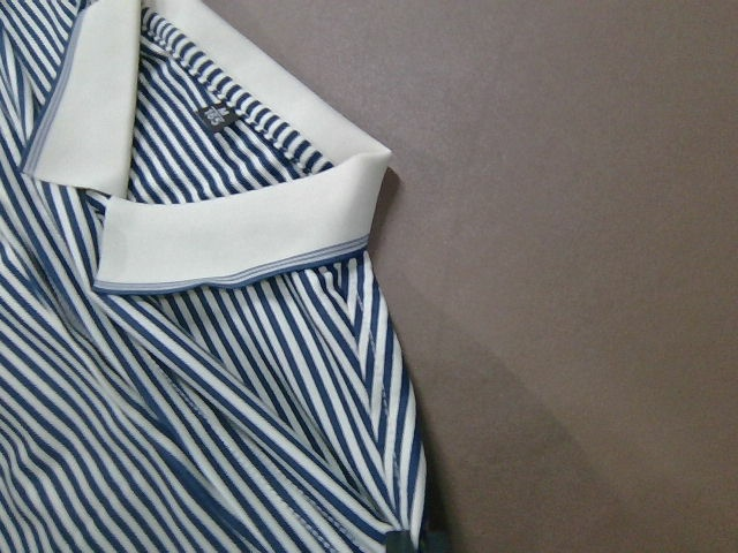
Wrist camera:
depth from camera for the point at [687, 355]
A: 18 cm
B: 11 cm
A

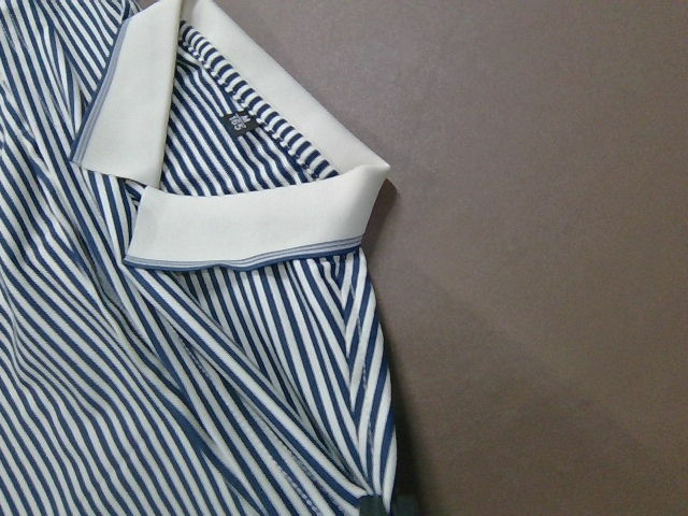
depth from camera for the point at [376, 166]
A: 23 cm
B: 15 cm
A

